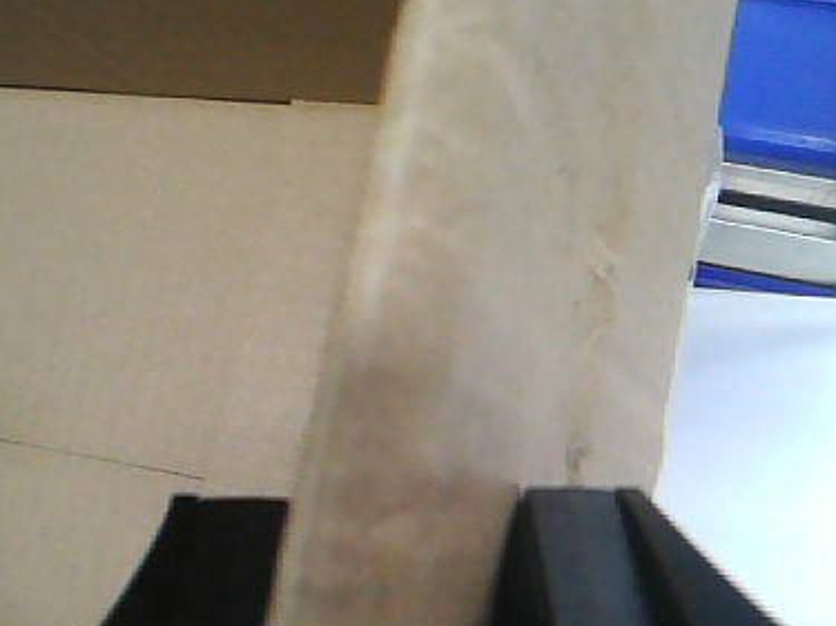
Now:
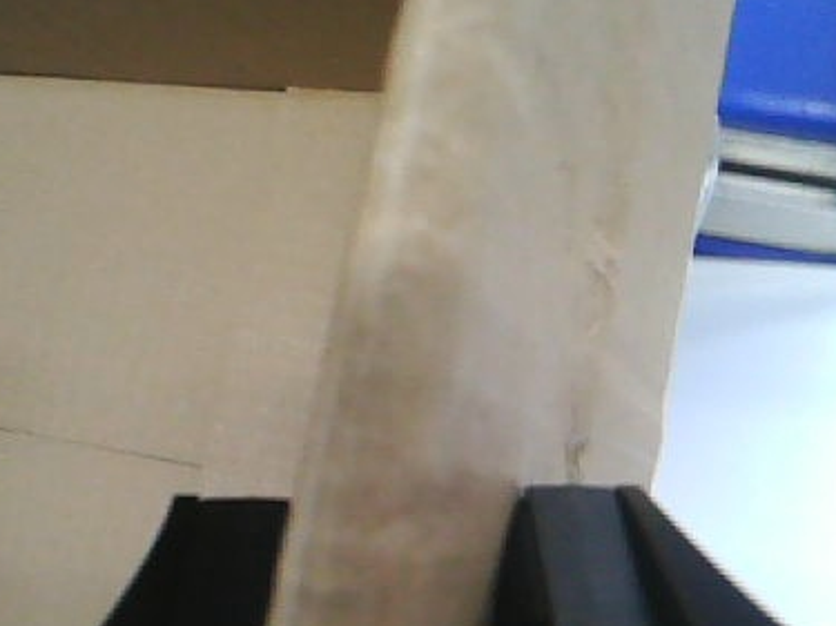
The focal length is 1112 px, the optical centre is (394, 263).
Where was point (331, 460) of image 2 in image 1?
moved
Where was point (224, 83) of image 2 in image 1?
[227, 92]
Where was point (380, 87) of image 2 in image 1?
[380, 90]
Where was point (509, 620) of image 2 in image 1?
on the gripper
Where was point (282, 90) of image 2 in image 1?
[286, 102]
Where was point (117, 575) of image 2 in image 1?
[111, 582]
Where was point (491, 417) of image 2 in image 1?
moved
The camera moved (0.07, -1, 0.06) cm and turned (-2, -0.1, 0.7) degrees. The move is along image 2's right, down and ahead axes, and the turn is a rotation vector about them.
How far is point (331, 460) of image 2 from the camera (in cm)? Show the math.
Same point in image 1: it moved, so can't triangulate
Estimated depth ≈ 7.5 cm
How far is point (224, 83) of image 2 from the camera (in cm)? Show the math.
Same point in image 1: (227, 92)
Lens distortion: small
Without the rotation = (227, 92) rotated by (2, 0.1, -0.7) degrees = (226, 54)
Parallax in y = 54 - 83 = -29 px
Pixels from centre = 54 - 263 = -209 px
Depth = (focal length · move down - pixels from centre · move ahead) / parallax = (1112 · (-1) - (-209) · 0.06) / (-29) = (-1112 - (-12.54)) / (-29) = -1099.46 / (-29) = 37.9 cm
